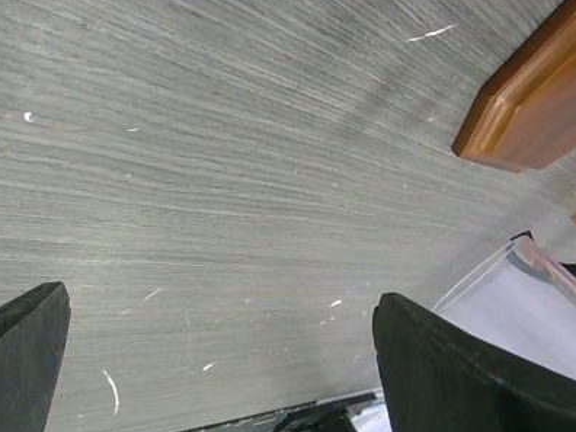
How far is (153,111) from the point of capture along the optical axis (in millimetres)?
189

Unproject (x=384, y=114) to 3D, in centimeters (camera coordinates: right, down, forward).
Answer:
(4.3, -4.6, 26.5)

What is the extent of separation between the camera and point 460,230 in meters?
0.45

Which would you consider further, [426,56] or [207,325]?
[207,325]

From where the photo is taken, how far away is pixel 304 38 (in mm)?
201

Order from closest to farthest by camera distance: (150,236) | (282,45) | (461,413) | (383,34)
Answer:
(461,413) < (282,45) < (383,34) < (150,236)

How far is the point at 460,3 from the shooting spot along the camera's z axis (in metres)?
0.23

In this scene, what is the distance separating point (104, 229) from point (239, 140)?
0.07 meters

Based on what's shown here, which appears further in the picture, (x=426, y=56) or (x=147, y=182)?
(x=426, y=56)

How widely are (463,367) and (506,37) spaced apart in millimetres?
214

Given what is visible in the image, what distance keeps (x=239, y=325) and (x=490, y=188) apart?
0.645 feet

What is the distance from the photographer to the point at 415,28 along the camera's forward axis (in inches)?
9.03

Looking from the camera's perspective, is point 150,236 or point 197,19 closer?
point 197,19

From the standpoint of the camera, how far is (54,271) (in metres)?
0.23

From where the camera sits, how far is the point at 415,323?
0.12 m

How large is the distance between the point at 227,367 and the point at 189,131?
0.851ft

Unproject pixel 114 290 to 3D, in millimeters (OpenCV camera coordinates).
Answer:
(-82, 35, 261)

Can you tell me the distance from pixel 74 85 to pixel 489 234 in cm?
40.5

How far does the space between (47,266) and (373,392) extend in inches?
25.61

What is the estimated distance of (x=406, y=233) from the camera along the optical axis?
0.39 metres

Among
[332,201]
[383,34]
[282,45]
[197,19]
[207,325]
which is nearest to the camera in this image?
[197,19]

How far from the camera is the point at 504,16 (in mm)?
255

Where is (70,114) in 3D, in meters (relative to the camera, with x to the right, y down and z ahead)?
(-0.067, -0.032, 0.171)
